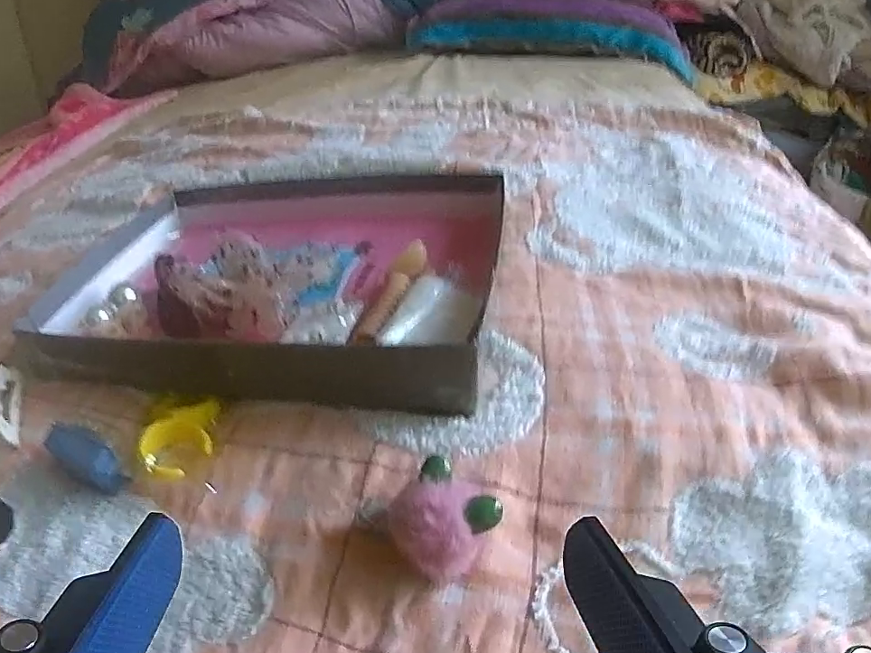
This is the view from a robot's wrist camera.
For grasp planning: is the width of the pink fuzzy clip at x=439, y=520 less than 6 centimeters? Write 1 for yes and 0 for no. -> 1
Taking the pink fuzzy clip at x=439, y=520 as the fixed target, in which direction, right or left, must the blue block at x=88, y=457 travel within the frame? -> right
